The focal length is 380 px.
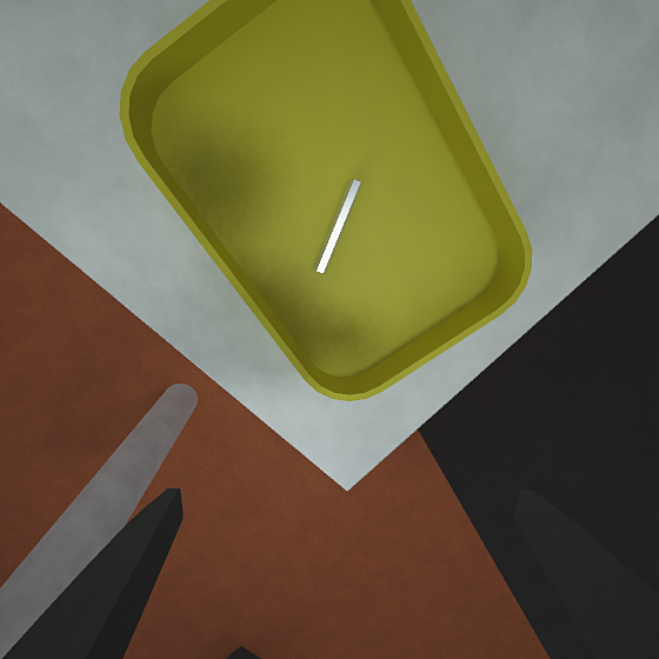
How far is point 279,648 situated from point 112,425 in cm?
96.9

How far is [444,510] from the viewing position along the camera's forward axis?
3.924ft

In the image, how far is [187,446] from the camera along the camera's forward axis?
42.38 inches

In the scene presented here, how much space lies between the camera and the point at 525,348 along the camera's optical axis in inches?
32.22

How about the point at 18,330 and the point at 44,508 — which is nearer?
the point at 18,330

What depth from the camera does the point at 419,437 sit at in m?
1.122

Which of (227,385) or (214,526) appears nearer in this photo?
(227,385)

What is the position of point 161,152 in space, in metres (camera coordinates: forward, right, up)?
(0.237, -0.105, 0.111)

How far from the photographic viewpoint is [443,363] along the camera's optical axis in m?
0.291

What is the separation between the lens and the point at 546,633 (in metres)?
0.438

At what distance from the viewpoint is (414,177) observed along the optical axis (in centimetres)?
25.1

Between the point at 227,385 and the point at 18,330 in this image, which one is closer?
the point at 227,385

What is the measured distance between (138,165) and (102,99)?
0.040m

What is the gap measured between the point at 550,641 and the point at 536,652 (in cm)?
136.7

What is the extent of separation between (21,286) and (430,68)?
1090 mm

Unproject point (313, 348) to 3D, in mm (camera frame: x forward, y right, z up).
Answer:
(277, -12, -14)

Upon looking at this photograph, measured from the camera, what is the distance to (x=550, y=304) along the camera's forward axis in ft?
0.934
